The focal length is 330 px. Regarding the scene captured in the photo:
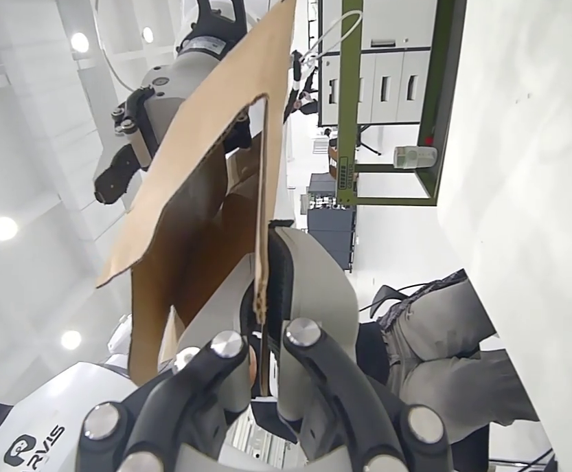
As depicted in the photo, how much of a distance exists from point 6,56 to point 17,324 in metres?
3.001

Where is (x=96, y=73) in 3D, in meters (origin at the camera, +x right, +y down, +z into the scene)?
(-2.602, -2.209, 4.386)

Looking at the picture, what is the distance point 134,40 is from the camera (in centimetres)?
502.1

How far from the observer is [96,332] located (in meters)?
4.302

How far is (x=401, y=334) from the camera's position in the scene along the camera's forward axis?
91.2cm

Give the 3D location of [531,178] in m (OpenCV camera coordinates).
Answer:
(0.242, -0.058, 0.330)

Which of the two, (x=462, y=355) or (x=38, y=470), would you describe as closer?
(x=38, y=470)

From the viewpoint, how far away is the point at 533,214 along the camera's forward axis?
0.327m

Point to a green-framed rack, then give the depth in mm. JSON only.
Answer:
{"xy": [350, 77], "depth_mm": 918}

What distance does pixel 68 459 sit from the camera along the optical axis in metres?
0.306

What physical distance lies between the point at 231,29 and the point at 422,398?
852mm

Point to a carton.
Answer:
(207,177)

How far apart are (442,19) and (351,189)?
0.653m

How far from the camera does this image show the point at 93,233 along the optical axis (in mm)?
4205

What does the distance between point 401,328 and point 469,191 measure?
536 millimetres

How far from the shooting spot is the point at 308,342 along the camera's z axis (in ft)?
0.261

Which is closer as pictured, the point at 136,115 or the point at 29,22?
the point at 136,115

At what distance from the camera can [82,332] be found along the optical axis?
4.099 metres

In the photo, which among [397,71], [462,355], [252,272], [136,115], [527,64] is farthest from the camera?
[397,71]
